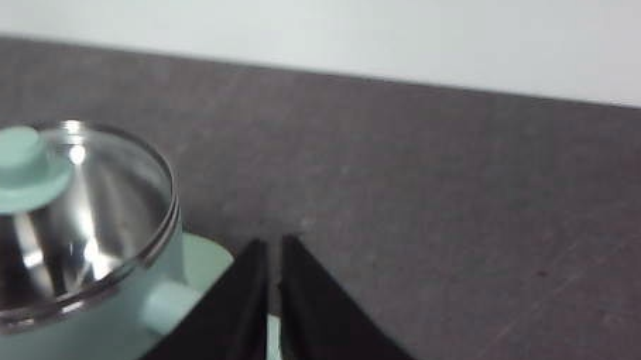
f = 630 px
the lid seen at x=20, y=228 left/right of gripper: Left
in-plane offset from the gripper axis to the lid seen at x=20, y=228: 14.5 centimeters left, then 12.7 centimeters down
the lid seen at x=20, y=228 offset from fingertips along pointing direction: 21.5 centimeters
